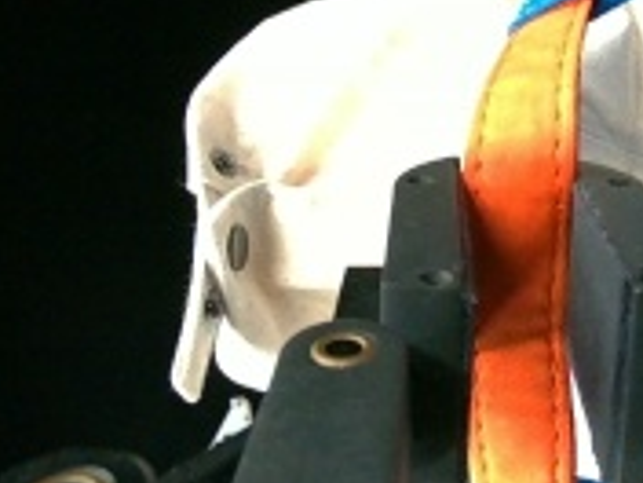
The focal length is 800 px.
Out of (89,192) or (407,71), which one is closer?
(407,71)

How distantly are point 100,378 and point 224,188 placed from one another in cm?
110.3

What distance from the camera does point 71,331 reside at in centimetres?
124.7

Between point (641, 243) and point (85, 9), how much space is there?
1.272m

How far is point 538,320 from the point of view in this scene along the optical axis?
0.106 metres

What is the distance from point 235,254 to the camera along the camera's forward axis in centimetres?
22.4

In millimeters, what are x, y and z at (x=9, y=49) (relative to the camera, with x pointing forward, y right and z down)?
(1191, -438, -277)

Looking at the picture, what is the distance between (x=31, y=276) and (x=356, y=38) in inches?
42.19

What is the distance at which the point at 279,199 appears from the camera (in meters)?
0.233

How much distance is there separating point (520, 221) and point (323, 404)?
0.172 ft

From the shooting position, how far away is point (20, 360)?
1.214 meters

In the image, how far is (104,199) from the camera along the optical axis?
126.3cm

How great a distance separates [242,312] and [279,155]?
0.153ft

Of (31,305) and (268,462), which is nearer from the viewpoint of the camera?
(268,462)

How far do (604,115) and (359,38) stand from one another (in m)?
0.076

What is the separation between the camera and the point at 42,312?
1.226 metres

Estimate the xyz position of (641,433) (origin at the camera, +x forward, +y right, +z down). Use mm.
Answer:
(78, 32, 19)

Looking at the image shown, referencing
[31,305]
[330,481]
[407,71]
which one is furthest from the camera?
[31,305]

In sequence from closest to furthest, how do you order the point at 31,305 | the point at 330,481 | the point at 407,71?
1. the point at 330,481
2. the point at 407,71
3. the point at 31,305

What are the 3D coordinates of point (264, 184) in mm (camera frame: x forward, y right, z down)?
(233, -15, -17)

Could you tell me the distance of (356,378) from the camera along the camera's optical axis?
0.068 meters

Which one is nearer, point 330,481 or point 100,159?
point 330,481

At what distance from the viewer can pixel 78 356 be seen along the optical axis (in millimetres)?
1252
